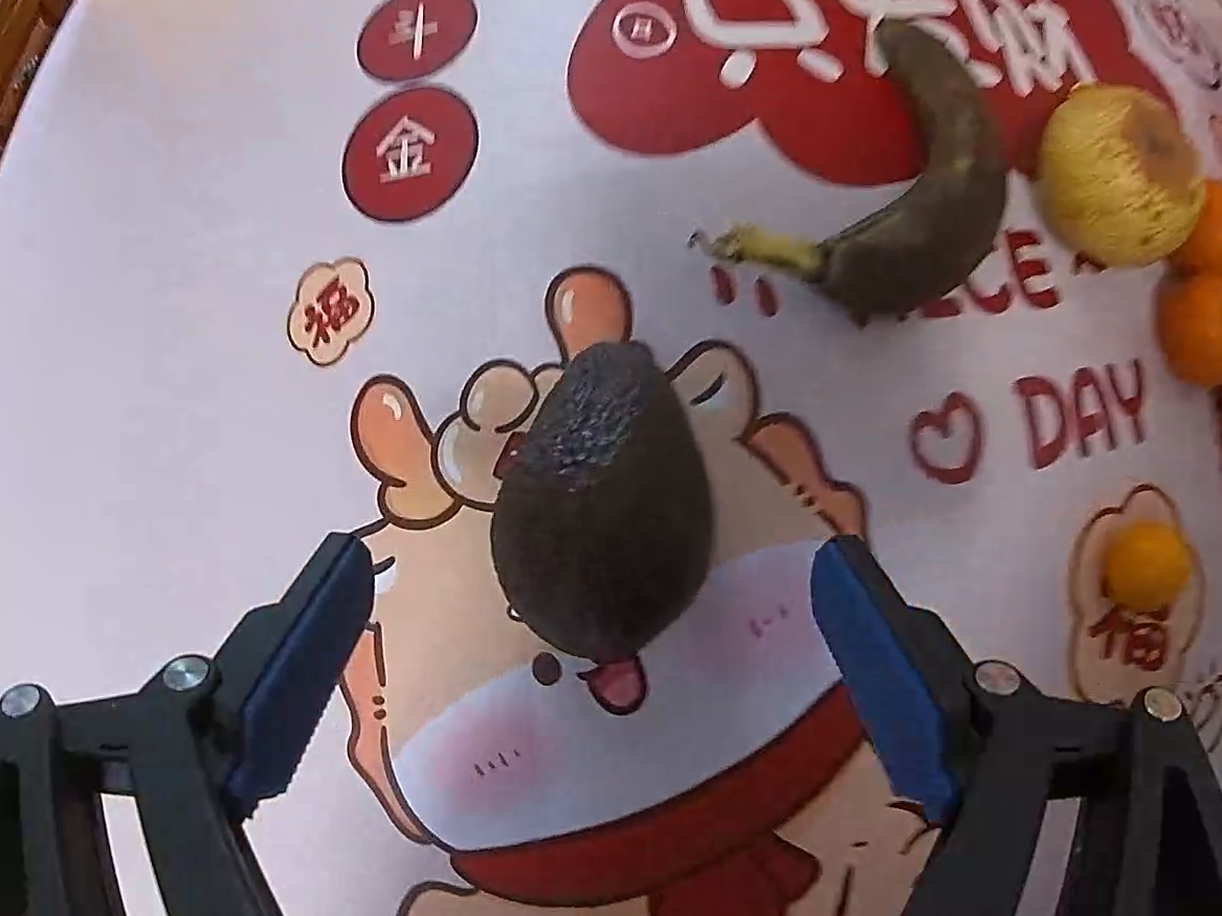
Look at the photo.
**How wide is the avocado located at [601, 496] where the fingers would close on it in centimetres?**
5.7

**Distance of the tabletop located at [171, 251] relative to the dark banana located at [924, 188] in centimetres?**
29.1

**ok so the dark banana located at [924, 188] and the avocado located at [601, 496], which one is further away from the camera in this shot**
dark banana

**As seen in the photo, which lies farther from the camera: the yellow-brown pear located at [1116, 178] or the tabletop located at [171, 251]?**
tabletop

